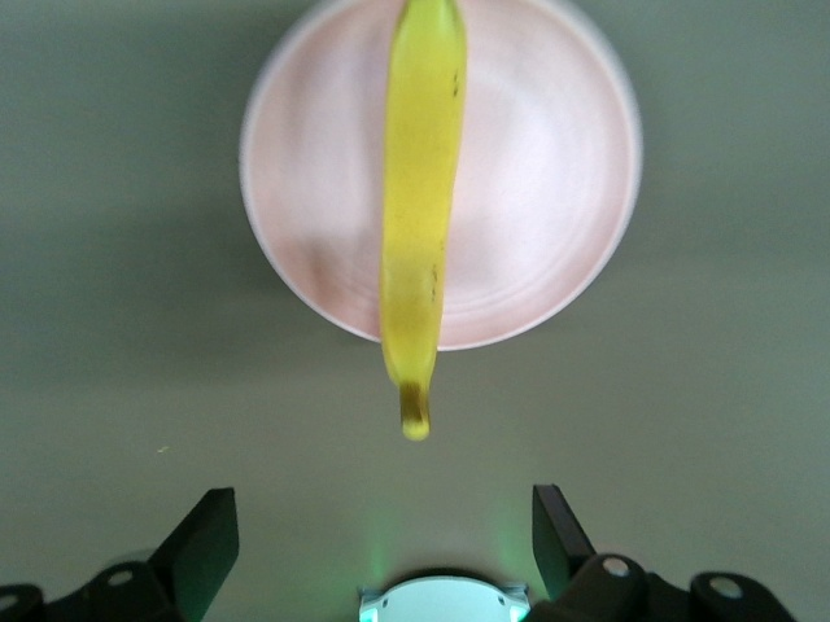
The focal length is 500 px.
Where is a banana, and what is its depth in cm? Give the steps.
Pixel: (420, 220)
Edges: (383, 216), (449, 221)
Apparent size = √((449 - 383)² + (221 - 216)²) = 66 px
Physical size ≈ 3.4 cm
Depth = focal length · physical size / apparent size = 500 · 3.4 / 66 = 25.8 cm
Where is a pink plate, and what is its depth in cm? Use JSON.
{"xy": [545, 196], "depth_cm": 26.8}
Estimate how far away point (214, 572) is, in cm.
13.2
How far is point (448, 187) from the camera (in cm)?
24.8
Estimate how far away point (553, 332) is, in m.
0.335
